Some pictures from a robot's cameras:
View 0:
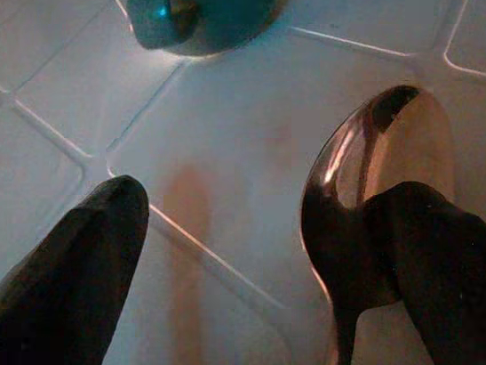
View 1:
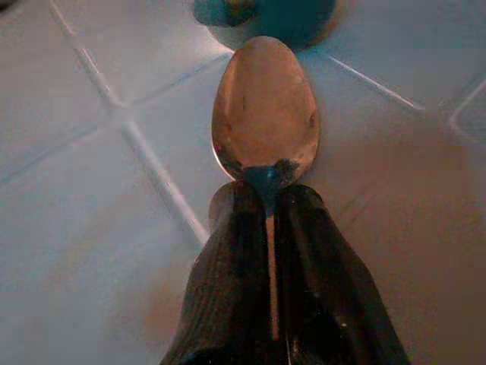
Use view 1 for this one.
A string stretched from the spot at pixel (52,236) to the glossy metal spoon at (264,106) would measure 0.09 m.
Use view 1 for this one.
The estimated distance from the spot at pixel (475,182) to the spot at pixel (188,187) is 0.09 m.
